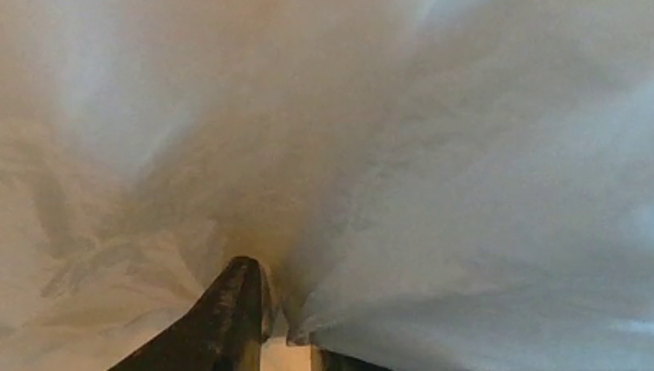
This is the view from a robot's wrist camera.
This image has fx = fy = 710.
<question>From the camera, how far is the spot at (561, 208), in centimeters? Round it. Write numbers in words.</question>
<answer>Nineteen centimetres.</answer>
<question>I need the depth offset of the spot at (648, 242) relative to the spot at (440, 25), please. (in centimeters) Round it. Write numbers in words.</question>
<answer>Three centimetres.</answer>
<question>For this image, is the spot at (342, 192) less than 31 centimetres away from the camera? Return a boolean.</question>
<answer>True</answer>
<question>Tell me the distance from the viewpoint to the spot at (282, 58). (in centimeters) Round it. Write numbers in words.</question>
<answer>Fifteen centimetres.</answer>
<question>the spot at (653, 138) vs the spot at (164, 71), which is further away</question>
<answer>The spot at (653, 138).</answer>
